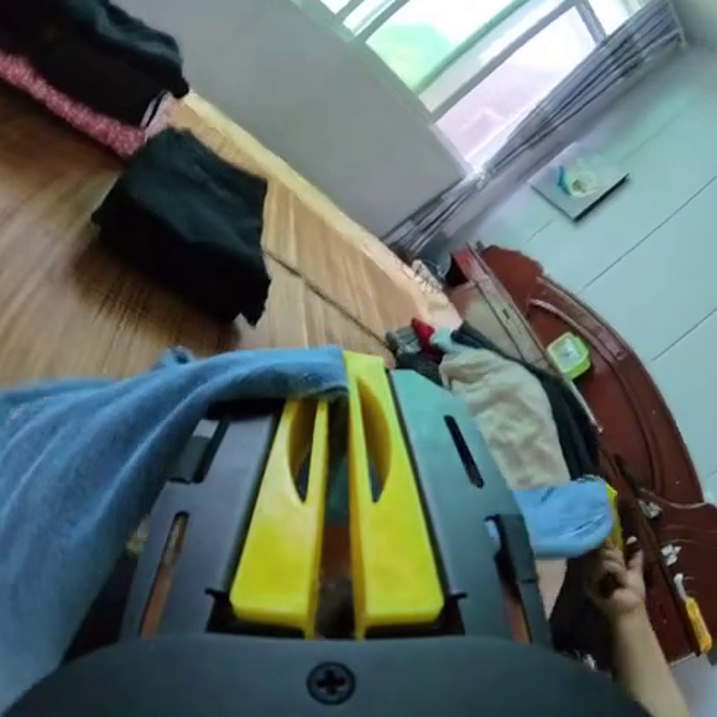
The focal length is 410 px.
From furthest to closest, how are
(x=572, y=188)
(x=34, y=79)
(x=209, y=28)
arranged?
(x=572, y=188) → (x=209, y=28) → (x=34, y=79)

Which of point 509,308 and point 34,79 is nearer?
point 34,79

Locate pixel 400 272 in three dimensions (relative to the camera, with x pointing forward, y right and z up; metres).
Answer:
(2.530, 0.264, 0.530)

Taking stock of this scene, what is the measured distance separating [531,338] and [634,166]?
1.701 meters

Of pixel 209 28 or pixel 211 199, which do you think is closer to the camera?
pixel 211 199

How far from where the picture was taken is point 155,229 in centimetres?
66.2

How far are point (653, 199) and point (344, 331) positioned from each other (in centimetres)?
257.7

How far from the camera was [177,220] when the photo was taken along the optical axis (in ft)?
2.296

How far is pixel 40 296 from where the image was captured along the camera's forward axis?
501 mm

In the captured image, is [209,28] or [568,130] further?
[568,130]

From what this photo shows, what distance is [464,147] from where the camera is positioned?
3256 mm

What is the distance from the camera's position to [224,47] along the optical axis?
2.221 m

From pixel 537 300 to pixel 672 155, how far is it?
1.588 m

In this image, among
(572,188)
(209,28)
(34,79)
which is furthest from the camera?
(572,188)

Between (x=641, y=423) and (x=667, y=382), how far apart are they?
11.66 inches

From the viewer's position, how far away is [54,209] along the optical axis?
61.4 cm

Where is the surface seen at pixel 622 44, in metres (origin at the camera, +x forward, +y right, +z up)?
(2.517, 2.322, 2.667)

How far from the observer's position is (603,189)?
8.800 feet

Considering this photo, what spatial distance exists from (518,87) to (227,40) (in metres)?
2.354

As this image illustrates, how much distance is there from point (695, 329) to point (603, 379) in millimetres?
628

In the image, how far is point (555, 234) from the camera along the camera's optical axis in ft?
9.511

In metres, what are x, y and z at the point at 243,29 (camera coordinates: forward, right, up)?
(2.179, -0.728, 2.210)

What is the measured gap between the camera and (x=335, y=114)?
273.4 cm
